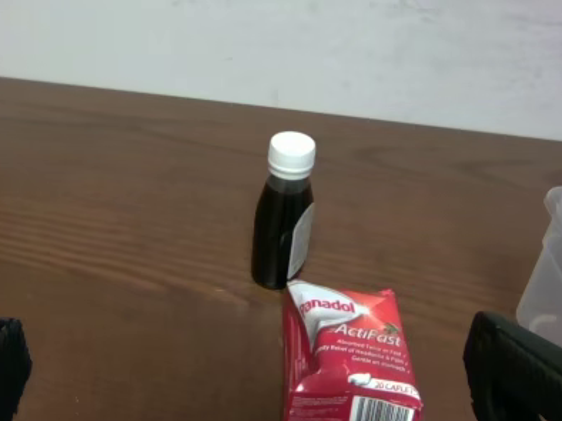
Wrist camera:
Q1. If the photo is revealed on screen with an upward wipe, which of the packet seen at x=348, y=371 or the white cap seen at x=291, y=153 shows up first?
A1. The packet.

Q2. Would a rightward sideways sweep of the gripper, in the camera's view, be the direction that could clip the packet seen at x=348, y=371?
A2. Yes.

Q3. If objects were handed over in order from the top of the image to the bottom, which of the white cap seen at x=291, y=153 or the packet seen at x=348, y=371 would be handed over first?
A3. The white cap.

